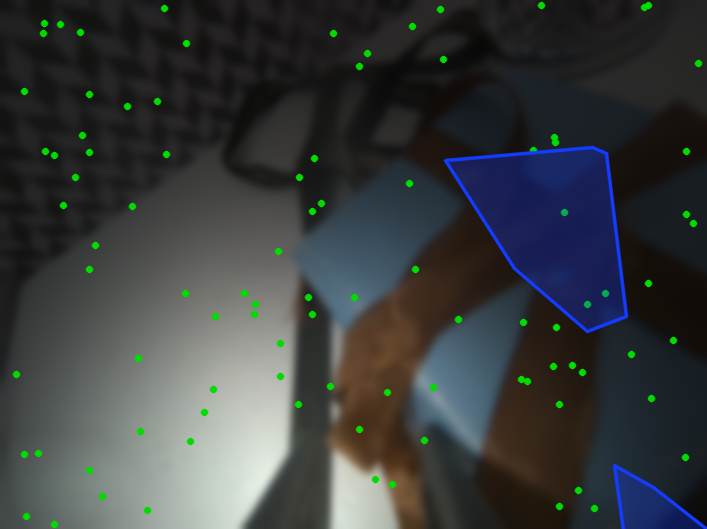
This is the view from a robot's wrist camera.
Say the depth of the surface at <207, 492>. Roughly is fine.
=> about 0.18m
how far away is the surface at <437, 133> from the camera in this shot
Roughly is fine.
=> about 0.14m
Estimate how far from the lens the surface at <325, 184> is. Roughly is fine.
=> about 0.27m
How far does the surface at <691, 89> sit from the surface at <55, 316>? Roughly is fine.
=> about 0.58m
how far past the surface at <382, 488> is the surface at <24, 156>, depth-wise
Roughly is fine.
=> about 0.15m
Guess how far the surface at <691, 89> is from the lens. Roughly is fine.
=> about 0.21m
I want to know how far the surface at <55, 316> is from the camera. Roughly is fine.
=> about 0.30m
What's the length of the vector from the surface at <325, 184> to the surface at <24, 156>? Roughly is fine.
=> about 0.32m
